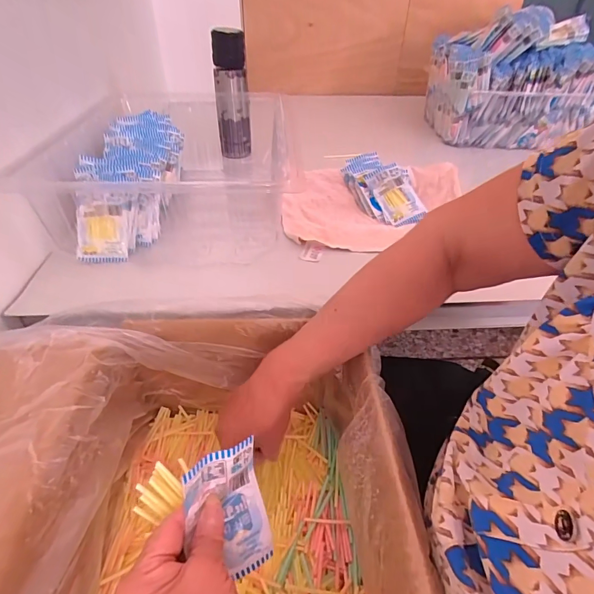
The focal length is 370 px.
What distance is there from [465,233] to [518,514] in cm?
20.1

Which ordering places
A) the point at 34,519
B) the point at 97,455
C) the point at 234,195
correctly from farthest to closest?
the point at 234,195 → the point at 97,455 → the point at 34,519

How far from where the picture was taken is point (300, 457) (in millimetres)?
462

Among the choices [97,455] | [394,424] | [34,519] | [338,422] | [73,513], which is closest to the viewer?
[34,519]

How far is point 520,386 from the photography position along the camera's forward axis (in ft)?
0.822

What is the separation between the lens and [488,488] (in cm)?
23.9

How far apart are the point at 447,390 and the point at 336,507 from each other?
19.9 centimetres

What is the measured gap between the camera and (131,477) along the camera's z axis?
42.7cm

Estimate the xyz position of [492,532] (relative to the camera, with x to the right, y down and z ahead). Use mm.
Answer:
(114, 138, 218)

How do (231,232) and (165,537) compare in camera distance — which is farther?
(231,232)

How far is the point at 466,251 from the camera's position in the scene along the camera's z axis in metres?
0.315

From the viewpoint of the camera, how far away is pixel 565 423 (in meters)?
0.211

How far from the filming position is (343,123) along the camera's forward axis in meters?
1.273

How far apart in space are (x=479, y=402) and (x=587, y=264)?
127 mm

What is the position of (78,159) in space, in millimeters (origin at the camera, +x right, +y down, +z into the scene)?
(-322, -203, 548)

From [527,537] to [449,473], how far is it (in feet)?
0.201

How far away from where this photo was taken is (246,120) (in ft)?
2.619

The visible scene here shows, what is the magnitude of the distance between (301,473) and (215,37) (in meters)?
0.774

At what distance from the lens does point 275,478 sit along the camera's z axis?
1.494 ft

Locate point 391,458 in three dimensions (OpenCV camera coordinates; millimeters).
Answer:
(76, 130, 300)

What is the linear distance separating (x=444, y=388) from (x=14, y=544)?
44.5 cm

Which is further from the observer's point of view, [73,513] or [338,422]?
[338,422]

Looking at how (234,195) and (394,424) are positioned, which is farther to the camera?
(234,195)
